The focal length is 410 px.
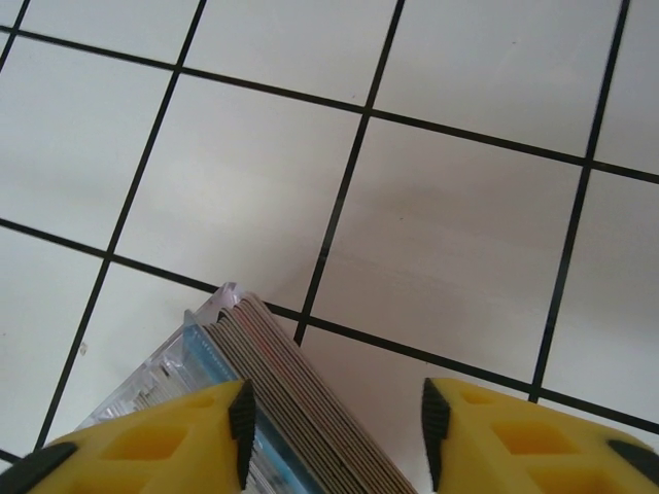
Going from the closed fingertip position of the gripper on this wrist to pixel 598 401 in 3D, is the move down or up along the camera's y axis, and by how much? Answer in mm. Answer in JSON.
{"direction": "down", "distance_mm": 26}

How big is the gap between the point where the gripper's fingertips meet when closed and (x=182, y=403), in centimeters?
3.4

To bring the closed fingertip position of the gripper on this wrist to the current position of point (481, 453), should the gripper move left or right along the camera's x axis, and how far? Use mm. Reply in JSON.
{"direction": "right", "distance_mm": 22}

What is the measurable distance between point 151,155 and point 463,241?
154 millimetres

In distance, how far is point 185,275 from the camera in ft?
0.617

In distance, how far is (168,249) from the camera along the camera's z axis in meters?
0.191

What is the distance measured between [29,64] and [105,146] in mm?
68

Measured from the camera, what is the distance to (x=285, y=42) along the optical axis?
20.0cm

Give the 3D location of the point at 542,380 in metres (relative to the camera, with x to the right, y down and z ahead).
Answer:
(0.087, 0.053, 0.165)

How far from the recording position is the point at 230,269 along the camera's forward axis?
0.186 m

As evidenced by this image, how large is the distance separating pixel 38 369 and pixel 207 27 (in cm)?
18.7

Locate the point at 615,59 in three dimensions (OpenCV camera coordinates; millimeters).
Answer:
(129, -86, 181)

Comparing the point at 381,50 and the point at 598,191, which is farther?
the point at 381,50

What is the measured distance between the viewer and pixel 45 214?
0.201 metres

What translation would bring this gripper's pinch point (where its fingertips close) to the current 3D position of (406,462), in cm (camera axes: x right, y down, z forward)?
(3.0, 5.3, 7.3)

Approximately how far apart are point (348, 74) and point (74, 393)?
0.197 m

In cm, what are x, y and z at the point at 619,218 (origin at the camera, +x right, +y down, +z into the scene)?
(12.3, -1.4, 17.1)

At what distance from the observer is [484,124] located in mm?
183

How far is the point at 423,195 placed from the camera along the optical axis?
182 millimetres

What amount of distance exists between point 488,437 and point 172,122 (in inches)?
7.67

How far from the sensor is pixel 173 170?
0.197 metres

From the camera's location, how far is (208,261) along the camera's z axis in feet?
0.617

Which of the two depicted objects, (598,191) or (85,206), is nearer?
(598,191)

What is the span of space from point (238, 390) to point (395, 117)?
0.474 feet
